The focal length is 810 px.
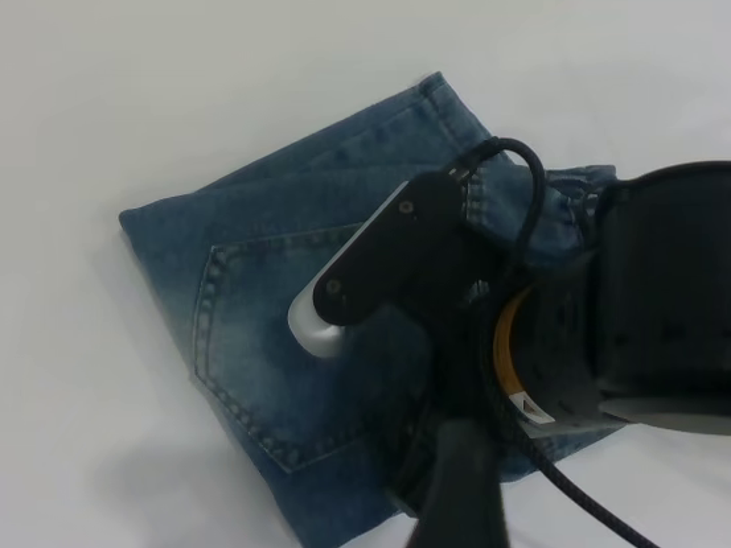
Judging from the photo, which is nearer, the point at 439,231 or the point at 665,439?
the point at 439,231

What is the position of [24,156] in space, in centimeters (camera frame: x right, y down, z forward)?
(-17.7, -6.1, 43.1)

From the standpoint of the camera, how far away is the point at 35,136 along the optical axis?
43.7cm

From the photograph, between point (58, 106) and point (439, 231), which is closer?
point (439, 231)

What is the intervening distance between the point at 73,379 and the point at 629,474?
281 mm

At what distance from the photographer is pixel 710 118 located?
19.27 inches

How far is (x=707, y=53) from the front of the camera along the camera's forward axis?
50.5 centimetres

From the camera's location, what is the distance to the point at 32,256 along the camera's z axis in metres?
0.411

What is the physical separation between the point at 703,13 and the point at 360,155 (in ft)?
0.821

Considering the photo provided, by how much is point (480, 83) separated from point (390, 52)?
56mm

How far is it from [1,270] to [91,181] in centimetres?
6.4

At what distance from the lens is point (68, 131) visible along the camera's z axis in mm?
441

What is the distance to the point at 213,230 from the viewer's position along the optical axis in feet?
1.334

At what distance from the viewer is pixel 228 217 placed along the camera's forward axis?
16.13 inches

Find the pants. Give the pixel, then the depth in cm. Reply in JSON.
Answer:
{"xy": [242, 297], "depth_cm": 40.0}

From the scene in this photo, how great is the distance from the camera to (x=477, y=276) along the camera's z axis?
12.38 inches

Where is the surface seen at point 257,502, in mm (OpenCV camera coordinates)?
(-52, 110, 387)

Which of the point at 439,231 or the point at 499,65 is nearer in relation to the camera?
the point at 439,231
